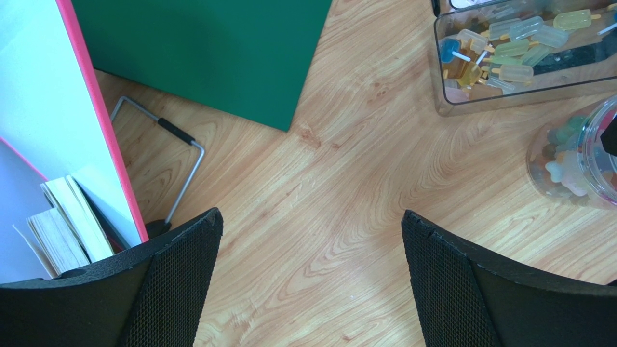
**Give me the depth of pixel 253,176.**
~36.9 centimeters.

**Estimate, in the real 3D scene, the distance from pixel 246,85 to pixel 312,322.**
~27.7 centimeters.

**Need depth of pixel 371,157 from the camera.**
~33.5 centimeters.

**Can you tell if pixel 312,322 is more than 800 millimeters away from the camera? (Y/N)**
N.

